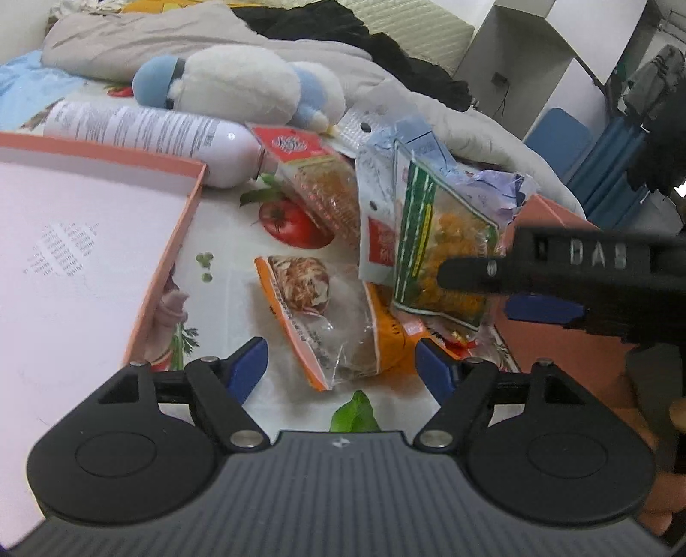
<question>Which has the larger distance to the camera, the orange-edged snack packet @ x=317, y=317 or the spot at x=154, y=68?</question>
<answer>spot at x=154, y=68</answer>
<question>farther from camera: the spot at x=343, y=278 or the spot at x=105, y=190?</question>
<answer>spot at x=105, y=190</answer>
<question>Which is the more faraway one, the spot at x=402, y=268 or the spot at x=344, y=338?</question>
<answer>spot at x=402, y=268</answer>
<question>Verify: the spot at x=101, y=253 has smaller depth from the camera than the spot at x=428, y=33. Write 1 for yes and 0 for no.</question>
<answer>1</answer>
